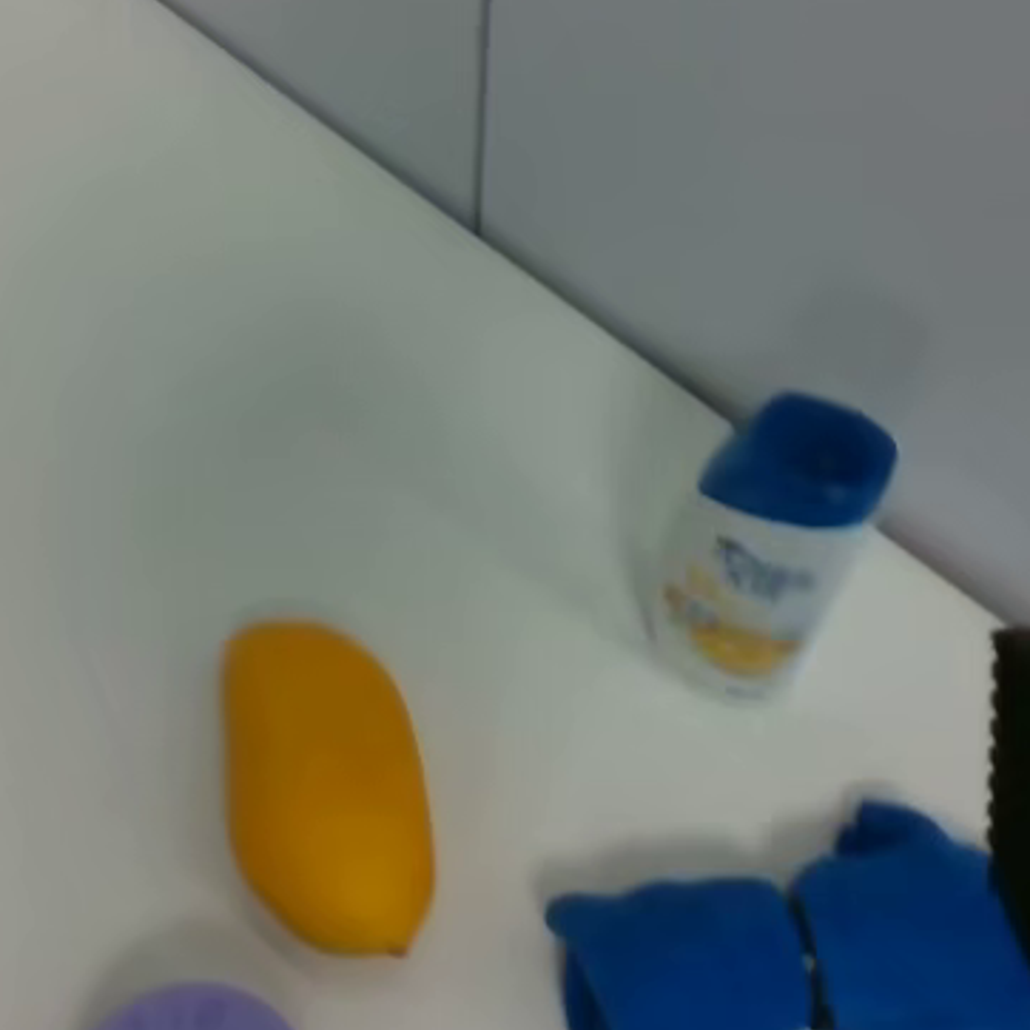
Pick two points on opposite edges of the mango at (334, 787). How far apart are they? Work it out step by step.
True span ≈ 6.0 cm
Opposite edges: (230, 792), (423, 784)
Span in the image = √((423 − 230)² + (792 − 784)²) = 193 px
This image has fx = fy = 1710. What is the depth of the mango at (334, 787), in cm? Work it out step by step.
Depth = focal length × true span ÷ span in the image = 1710 × 6.0 ÷ 193 = 53.2 cm
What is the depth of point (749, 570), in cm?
53.1
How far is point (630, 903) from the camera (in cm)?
52.7
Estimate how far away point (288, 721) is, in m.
0.534
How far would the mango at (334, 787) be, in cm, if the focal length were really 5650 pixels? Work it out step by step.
Depth = focal length × true span ÷ span in the image = 5650 × 6.0 ÷ 193 = 175.6 cm
